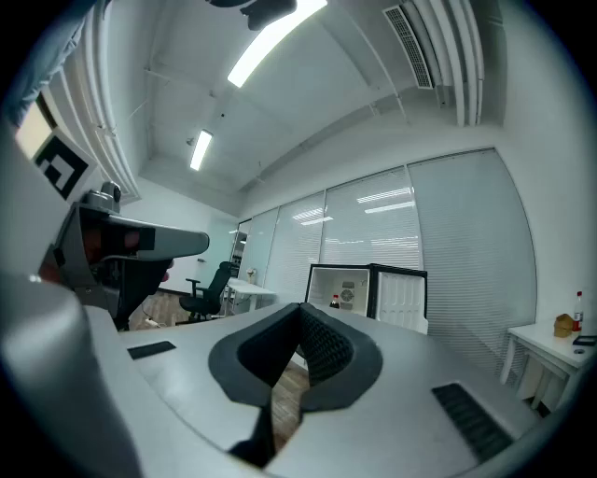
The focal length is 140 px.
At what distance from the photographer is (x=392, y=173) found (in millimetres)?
1406

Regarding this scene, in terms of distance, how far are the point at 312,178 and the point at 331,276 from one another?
1792 millimetres

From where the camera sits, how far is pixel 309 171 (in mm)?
2481

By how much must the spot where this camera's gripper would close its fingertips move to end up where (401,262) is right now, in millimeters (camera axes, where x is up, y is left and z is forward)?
(-237, -909, 1005)

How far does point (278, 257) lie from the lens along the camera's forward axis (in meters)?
2.312

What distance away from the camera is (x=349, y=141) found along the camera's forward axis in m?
2.003

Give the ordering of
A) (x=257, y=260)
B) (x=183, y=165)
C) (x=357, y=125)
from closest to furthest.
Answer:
(x=357, y=125) < (x=257, y=260) < (x=183, y=165)

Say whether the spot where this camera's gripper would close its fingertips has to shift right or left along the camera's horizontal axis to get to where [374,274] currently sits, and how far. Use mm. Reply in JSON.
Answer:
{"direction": "right", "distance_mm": 379}

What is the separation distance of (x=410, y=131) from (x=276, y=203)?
2603mm

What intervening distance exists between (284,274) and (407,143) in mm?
2455

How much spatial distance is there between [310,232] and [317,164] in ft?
4.169

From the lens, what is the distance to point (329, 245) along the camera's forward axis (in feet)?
5.633

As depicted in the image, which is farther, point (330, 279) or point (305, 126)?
point (305, 126)

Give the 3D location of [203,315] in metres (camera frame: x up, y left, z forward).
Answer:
(-1.216, 1.421, 1.616)

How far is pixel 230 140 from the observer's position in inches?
98.83

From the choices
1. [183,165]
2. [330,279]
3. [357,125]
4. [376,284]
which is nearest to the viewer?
[376,284]

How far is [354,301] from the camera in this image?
2.906ft

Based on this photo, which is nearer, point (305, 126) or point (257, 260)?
point (305, 126)

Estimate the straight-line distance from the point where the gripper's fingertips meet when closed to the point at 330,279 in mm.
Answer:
1039

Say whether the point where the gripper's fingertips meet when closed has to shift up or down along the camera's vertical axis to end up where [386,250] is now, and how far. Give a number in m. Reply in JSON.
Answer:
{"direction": "down", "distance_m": 0.138}

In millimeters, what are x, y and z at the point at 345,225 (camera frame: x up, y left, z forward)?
(66, -520, 1647)

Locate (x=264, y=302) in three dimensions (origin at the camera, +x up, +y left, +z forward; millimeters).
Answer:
(-1205, 640, 2198)

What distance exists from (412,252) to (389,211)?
48.2cm

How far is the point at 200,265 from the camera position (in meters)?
3.195

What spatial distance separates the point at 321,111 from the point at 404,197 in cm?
178.8

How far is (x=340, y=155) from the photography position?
6.706ft
